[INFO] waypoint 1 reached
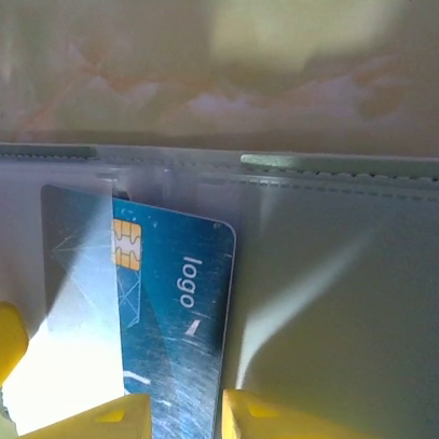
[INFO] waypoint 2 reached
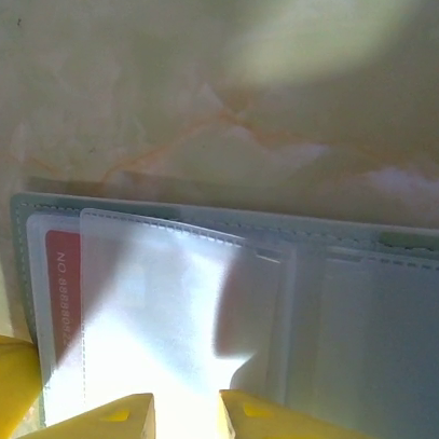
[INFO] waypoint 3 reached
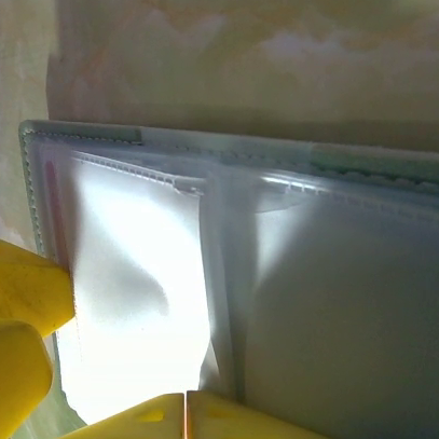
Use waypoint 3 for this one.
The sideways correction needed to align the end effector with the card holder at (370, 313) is 24 mm right.
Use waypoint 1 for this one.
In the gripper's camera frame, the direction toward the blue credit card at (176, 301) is up.
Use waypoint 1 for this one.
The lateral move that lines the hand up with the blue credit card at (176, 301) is 2 mm left.
